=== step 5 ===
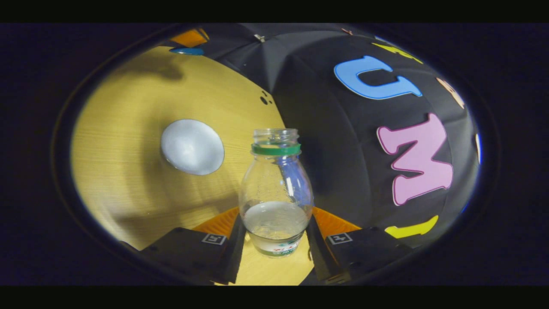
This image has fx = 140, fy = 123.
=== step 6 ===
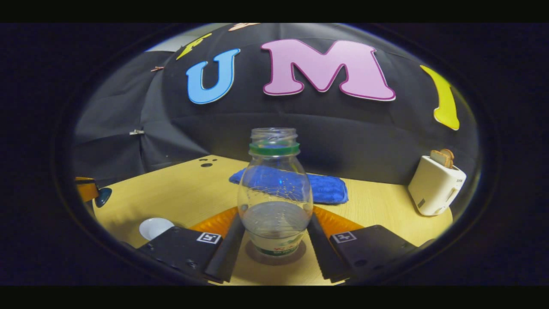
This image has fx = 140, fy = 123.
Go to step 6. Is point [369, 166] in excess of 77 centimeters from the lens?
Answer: No.
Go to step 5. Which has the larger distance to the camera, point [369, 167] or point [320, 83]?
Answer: point [320, 83]
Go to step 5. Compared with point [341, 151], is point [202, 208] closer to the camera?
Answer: Yes.
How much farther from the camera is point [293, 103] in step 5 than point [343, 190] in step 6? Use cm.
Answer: 29.9
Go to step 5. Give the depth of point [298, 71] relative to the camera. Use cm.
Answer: 48.8
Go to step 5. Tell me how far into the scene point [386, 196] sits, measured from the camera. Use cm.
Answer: 36.5
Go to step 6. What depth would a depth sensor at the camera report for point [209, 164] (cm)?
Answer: 53.0
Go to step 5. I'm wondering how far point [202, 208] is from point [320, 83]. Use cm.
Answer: 65.5
